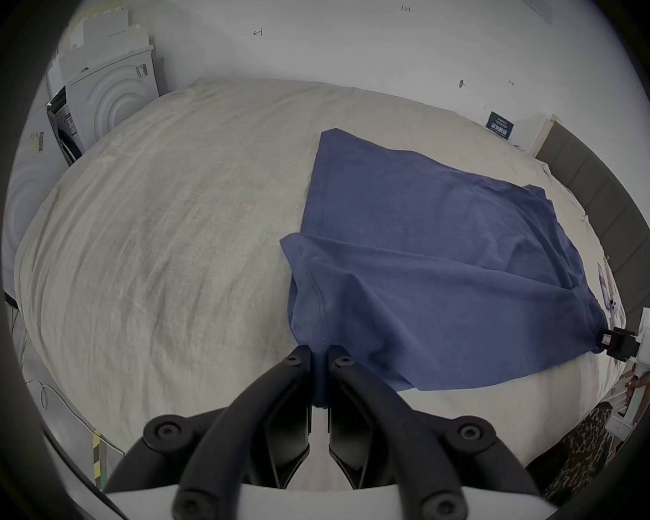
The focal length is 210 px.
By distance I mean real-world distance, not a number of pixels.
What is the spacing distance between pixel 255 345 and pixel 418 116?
716 millimetres

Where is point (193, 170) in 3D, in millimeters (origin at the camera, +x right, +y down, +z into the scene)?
(-190, -129, 245)

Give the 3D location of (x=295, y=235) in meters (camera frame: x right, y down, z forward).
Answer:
(-0.027, -0.023, 0.193)

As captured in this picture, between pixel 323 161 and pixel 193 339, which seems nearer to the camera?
pixel 193 339

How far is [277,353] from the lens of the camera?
0.464ft

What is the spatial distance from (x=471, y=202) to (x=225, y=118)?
0.504 m

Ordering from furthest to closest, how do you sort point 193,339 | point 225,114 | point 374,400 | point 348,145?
point 225,114 → point 348,145 → point 193,339 → point 374,400

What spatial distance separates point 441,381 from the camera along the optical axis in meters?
0.139

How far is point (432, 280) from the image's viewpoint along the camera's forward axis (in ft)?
0.598

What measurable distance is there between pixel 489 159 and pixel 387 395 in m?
0.647

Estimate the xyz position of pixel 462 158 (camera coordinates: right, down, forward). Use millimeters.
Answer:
(315, -230, 372)

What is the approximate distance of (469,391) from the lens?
136 mm

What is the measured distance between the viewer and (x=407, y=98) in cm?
74.3

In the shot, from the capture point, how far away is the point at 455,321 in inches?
6.55

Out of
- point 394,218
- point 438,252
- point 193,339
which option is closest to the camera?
point 193,339

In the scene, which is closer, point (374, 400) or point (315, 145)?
point (374, 400)

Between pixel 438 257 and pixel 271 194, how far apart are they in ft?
0.646

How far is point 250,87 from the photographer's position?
0.552 m

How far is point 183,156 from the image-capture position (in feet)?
0.868

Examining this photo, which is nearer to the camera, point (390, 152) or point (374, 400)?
point (374, 400)

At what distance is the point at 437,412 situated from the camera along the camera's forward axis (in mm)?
127

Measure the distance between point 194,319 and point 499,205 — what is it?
45.4 cm

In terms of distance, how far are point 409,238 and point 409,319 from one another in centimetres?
8.7
